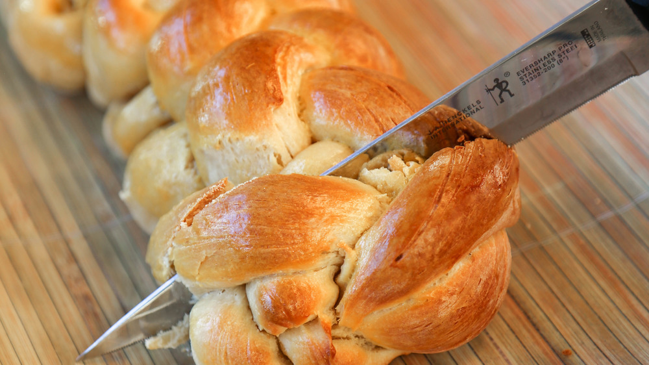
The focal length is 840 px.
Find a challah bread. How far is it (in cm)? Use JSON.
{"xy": [347, 260], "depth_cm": 25.5}
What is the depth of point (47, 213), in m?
0.360
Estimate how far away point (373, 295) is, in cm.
25.1
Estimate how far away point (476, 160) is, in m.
0.263
